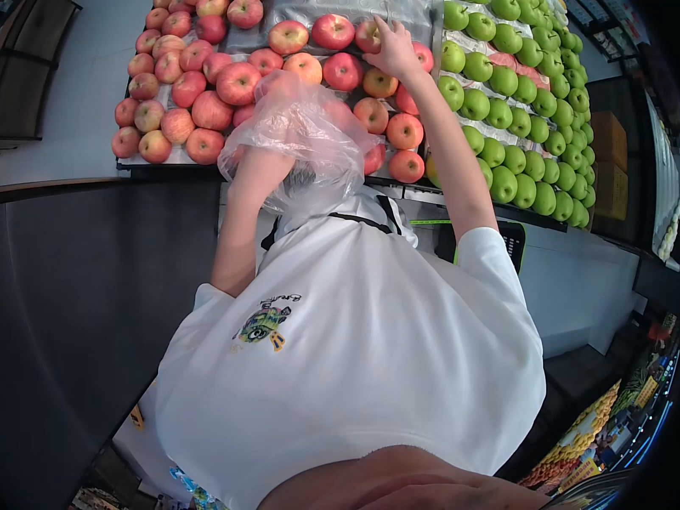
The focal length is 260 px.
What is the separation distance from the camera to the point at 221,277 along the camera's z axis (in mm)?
382

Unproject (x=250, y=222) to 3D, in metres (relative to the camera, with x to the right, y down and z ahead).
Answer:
(-0.125, -0.045, 0.349)

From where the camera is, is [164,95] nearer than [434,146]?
No

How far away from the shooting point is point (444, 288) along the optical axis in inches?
11.69

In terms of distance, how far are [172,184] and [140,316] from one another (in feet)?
1.73

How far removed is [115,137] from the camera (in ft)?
1.28

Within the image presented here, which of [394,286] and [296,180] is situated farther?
[296,180]

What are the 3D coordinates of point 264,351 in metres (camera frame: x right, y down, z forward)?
(-0.068, 0.090, 0.224)

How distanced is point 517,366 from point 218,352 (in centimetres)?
29.7

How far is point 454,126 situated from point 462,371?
0.33 m

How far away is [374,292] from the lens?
30.0 cm

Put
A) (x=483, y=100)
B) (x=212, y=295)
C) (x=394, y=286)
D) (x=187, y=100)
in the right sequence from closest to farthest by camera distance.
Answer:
1. (x=394, y=286)
2. (x=212, y=295)
3. (x=187, y=100)
4. (x=483, y=100)

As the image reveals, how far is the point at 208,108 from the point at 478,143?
22.85 inches

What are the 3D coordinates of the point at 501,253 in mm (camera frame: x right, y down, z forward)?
(222, 1, 309)

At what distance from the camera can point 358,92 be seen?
490mm

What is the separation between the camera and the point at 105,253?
1.632 feet

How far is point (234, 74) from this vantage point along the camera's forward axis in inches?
13.91

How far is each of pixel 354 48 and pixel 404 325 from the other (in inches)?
21.19

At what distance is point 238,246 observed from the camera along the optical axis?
35.8cm

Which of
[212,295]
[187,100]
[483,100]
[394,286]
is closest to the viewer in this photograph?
[394,286]

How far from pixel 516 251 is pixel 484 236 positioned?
4.226ft

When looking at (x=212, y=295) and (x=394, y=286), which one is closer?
(x=394, y=286)

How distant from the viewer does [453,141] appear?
34.4 centimetres
